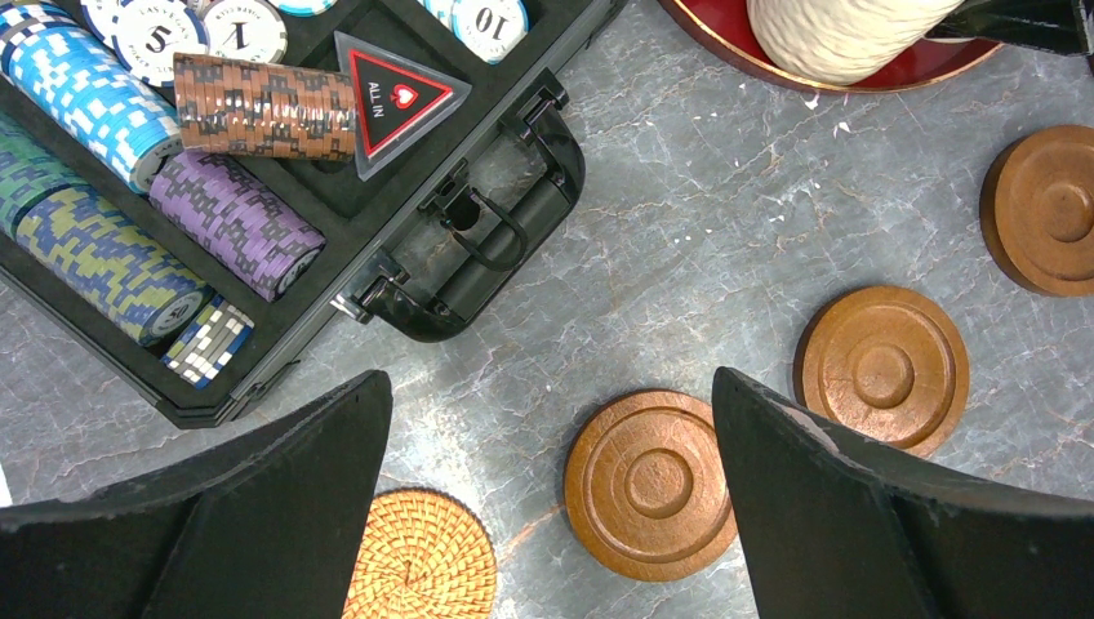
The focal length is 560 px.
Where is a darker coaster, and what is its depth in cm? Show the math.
Pixel: (1039, 183)
Endpoints: (1037, 133), (1037, 292)
Apparent size = 292 − 133 = 159 px
Physical size ≈ 10.0 cm
Distance from the camera = focal length × physical size / apparent size = 560 × 10.0 / 159 = 35.2 cm
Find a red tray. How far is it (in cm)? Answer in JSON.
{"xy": [902, 74], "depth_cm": 34.5}
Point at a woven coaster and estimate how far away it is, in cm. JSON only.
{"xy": [427, 568], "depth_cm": 30.9}
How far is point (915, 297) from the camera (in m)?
0.337
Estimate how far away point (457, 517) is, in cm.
31.2
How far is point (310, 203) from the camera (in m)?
0.262
